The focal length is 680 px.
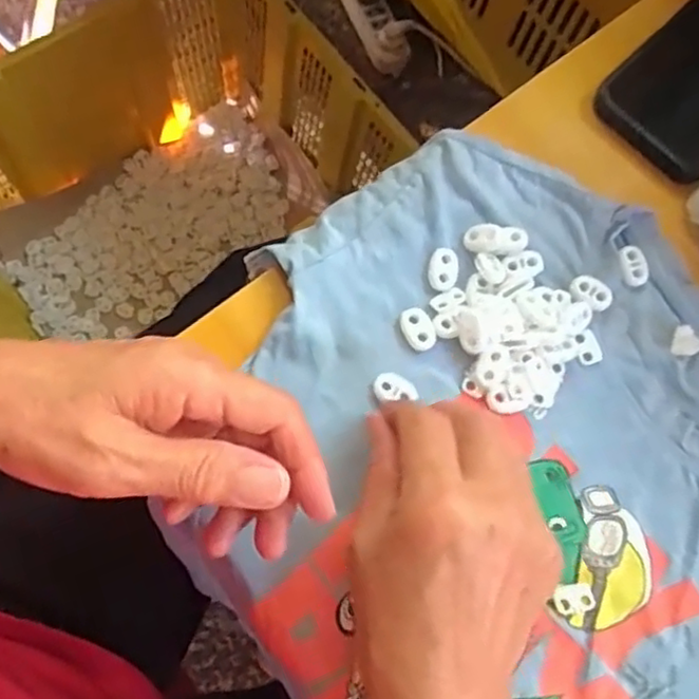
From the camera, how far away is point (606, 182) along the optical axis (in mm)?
399

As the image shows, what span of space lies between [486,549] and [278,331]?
14.6 centimetres

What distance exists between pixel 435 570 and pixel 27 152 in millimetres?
767

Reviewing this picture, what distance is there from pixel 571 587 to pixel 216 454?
0.191 m

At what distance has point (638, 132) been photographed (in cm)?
39.1

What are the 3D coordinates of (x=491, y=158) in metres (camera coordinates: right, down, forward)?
(0.079, -0.105, 0.374)

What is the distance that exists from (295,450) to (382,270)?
5.35 inches

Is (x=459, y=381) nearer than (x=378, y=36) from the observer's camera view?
Yes

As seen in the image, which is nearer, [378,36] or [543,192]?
[543,192]

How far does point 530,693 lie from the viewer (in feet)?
1.007

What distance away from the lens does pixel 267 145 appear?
934mm

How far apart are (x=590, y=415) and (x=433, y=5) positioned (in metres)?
0.841

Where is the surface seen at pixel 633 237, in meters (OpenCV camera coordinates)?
(0.156, -0.062, 0.372)

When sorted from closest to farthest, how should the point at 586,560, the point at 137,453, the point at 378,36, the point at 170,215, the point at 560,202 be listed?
the point at 137,453, the point at 586,560, the point at 560,202, the point at 170,215, the point at 378,36

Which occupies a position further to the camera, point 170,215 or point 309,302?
point 170,215

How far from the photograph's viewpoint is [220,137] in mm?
924

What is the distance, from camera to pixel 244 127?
943mm

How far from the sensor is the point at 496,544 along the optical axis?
0.254 metres

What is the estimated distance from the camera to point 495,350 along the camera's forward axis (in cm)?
34.4

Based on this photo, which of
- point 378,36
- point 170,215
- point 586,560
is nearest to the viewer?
point 586,560

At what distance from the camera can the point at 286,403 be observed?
0.253 metres

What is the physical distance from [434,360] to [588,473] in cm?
9.6

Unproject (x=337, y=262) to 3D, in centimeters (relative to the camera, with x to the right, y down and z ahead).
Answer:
(-0.6, -4.5, 35.1)
